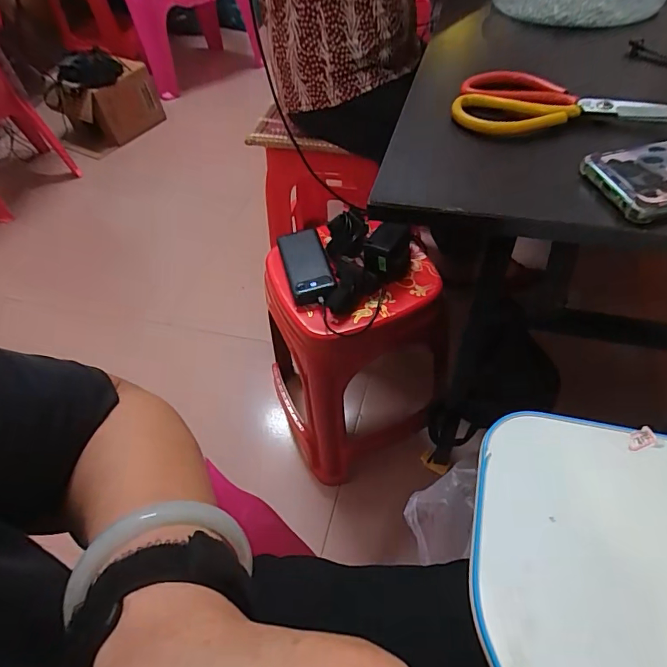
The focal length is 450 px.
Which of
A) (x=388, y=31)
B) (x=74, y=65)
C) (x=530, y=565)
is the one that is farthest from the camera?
(x=74, y=65)

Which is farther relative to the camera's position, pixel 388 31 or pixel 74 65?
pixel 74 65

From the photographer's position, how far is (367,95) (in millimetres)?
846

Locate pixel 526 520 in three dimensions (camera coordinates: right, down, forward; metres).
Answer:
(0.128, 0.125, 0.289)

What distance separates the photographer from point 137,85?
2184 millimetres

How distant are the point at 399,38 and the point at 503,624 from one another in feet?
3.234

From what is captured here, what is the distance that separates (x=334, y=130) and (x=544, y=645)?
91.0cm

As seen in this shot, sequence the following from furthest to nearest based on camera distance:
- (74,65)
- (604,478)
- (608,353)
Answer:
(74,65) > (608,353) > (604,478)

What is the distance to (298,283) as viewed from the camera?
0.716 m

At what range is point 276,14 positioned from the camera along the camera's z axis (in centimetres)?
84.1

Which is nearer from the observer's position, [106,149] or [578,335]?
[578,335]

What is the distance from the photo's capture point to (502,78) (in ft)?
1.487

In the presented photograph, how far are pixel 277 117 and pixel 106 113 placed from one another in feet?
4.966

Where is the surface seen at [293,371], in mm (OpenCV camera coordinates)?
(-103, 101, 1175)

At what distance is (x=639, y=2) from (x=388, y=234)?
42.2 cm

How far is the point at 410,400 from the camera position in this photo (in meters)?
1.025

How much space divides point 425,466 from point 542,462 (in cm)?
68.1

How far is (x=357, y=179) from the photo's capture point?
0.980 meters

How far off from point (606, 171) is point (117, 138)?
92.03 inches

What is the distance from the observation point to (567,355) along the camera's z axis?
1.916 feet

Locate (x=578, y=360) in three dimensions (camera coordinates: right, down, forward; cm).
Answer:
(32.6, 3.6, 58.1)

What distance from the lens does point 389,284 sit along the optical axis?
728 millimetres
